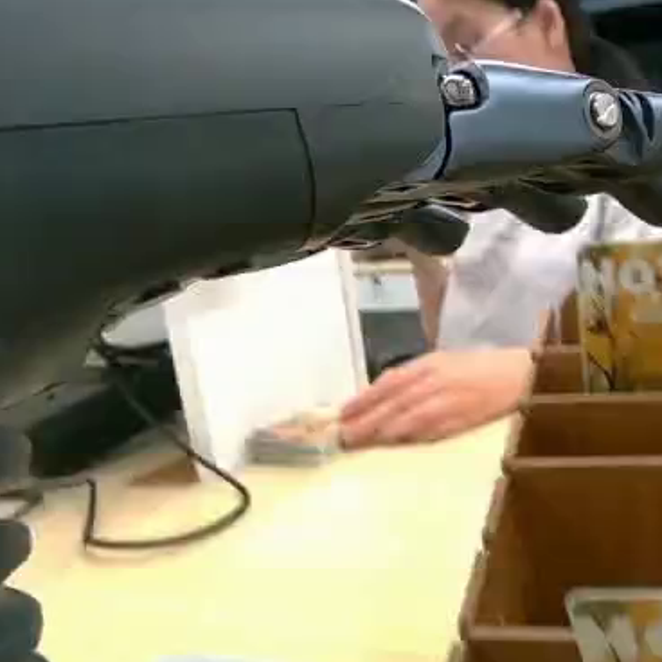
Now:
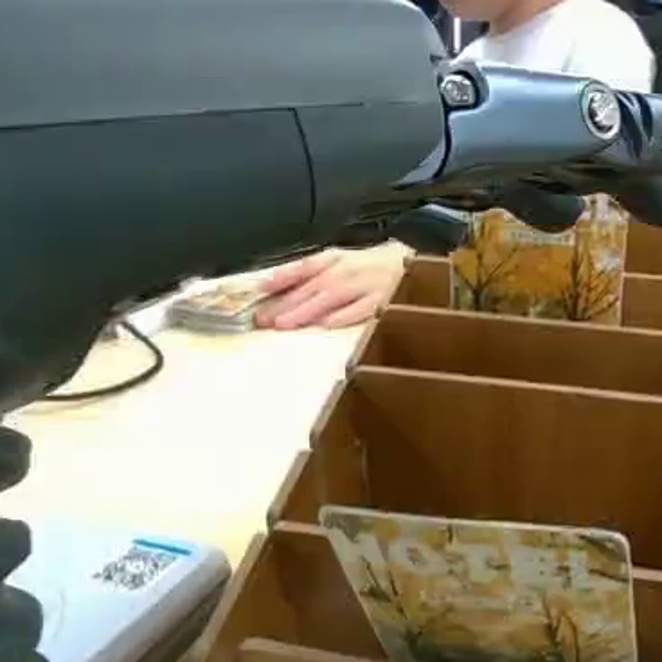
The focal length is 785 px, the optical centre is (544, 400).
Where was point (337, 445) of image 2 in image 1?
[506, 545]
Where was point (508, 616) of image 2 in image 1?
out of view
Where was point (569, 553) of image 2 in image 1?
out of view
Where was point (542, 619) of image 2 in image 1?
out of view
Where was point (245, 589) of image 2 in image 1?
out of view
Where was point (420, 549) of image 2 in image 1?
out of view
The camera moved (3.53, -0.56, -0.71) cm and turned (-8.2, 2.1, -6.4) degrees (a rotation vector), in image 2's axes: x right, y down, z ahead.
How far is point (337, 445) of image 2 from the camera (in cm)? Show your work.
Match in image 1: (506, 545)
Lens distortion: small
Without the rotation = (506, 545) rotated by (8.2, -2.1, 6.4) degrees = (468, 425)
Disparity in x = 468 − 337 = 131 px
Pixels from centre = 468 − 544 = -76 px
Depth = (focal length × move right − pixels from centre × move ahead) / disparity = (785 × 3.53 − (-76) × (-0.71)) / 131 = (2771.05 − 53.96) / 131 = 2717.09 / 131 = 20.7 cm
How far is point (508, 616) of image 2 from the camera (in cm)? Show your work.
Match in image 1: out of view, so can't triangulate
Depth by eye ≈ 14.2 cm
